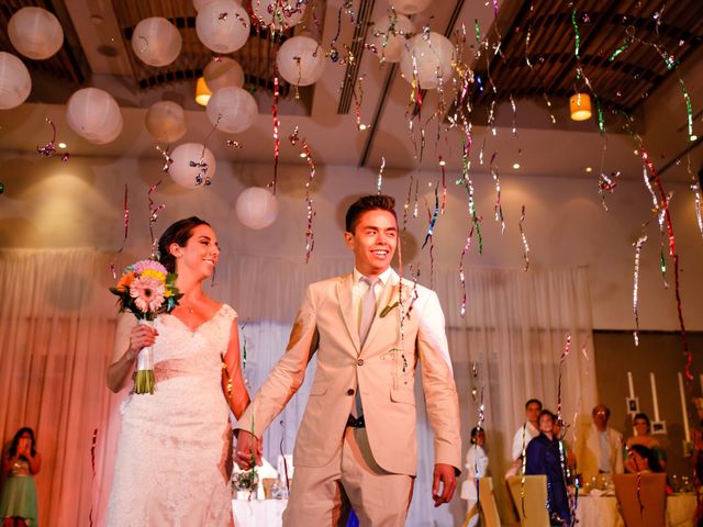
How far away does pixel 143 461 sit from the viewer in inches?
119

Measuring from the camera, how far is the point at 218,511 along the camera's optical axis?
3062 millimetres

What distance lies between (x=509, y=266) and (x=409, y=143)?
222cm

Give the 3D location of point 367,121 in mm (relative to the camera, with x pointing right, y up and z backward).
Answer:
(184, 1642, -8484)

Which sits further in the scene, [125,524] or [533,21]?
[533,21]

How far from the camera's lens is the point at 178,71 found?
27.0 feet

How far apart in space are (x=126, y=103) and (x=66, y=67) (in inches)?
28.1

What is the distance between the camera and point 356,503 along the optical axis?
2592mm

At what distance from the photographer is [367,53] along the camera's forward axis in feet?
23.0

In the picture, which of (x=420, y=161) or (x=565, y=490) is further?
(x=420, y=161)

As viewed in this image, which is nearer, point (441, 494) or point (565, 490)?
point (441, 494)

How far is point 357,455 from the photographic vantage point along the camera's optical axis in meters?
2.63

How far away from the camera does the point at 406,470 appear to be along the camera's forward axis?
2.60 meters

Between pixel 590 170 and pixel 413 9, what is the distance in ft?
18.8

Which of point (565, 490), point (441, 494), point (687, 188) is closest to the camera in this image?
point (441, 494)

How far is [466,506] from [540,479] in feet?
11.1

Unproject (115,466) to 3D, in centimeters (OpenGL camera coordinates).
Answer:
(-98, -84, -306)

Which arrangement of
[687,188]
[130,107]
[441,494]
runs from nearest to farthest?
1. [441,494]
2. [130,107]
3. [687,188]

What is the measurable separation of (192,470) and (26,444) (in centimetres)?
591

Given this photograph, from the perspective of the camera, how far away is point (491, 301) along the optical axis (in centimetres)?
972

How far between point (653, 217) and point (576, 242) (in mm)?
1032

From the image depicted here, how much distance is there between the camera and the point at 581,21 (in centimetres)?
695

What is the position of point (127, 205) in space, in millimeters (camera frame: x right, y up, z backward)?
(-2849, 735, -9367)
